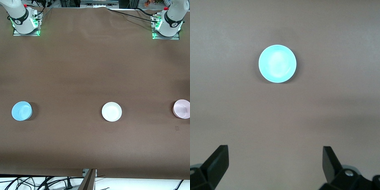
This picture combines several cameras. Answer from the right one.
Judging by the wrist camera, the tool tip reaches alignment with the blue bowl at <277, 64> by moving up.
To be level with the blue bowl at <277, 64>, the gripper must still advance 39.7cm.
